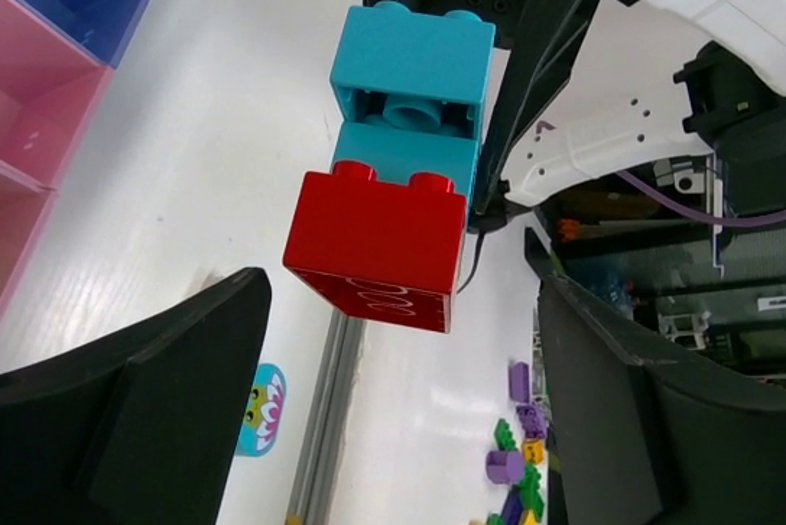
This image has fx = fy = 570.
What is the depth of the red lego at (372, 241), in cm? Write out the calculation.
Physical size ≈ 3.1 cm
Edge pixels: (293, 228), (458, 256)
Size in pixels = √((458 - 293)² + (256 - 228)²) = 167 px
Depth = focal length × physical size / size in pixels = 570 × 3.1 / 167 = 10.6 cm
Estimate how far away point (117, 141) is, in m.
0.364
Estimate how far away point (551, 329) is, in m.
0.131
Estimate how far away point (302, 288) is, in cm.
50.2
